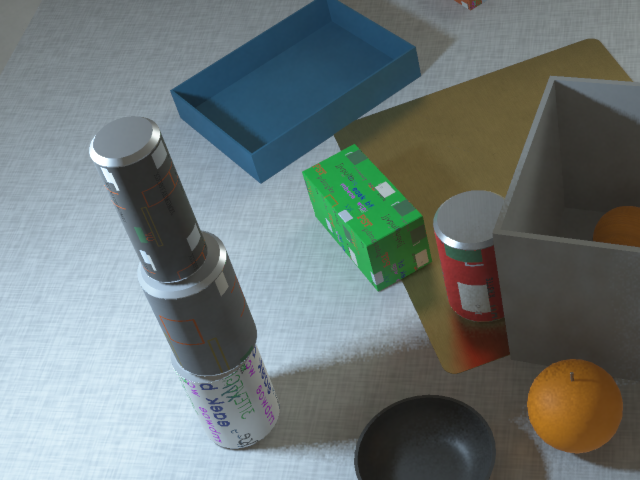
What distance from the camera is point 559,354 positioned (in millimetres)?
1038

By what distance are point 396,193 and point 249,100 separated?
0.33 meters

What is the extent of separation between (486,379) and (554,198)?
0.20 meters

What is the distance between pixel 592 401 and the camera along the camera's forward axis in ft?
3.10

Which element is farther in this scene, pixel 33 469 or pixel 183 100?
pixel 183 100

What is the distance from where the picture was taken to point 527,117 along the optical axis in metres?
1.29

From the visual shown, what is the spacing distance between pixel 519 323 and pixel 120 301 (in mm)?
434

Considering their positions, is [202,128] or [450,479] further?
[202,128]

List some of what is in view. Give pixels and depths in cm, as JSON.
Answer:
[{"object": "can", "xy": [204, 314], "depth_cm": 92.9}]

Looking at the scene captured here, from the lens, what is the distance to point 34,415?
114.4cm

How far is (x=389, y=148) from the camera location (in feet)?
4.27

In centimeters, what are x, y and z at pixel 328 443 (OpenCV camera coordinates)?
(0.8, 18.3, 105.0)

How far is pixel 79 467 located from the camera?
109.0 cm

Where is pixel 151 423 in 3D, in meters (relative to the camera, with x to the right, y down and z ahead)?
(-0.160, 0.174, 1.108)

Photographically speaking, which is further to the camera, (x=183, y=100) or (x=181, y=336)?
(x=183, y=100)

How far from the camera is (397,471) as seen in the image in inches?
39.80

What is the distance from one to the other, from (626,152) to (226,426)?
450mm

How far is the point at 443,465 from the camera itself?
1005 mm
